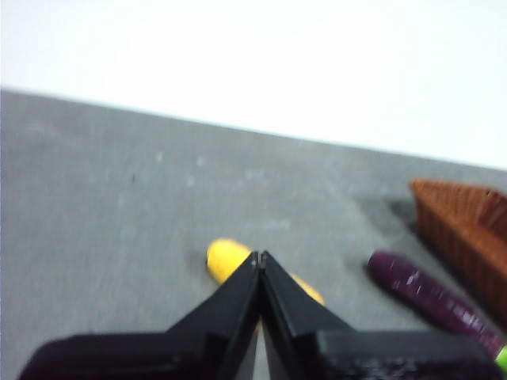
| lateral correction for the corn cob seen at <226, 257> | 3.1 cm left |
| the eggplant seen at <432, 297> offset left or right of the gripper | 17.5 cm right |
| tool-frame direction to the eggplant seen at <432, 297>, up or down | down |
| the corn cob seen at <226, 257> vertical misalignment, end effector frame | 11.0 cm down |
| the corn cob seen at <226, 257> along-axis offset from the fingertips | 18.6 cm |
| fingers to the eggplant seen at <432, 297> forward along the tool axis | 19.0 cm |
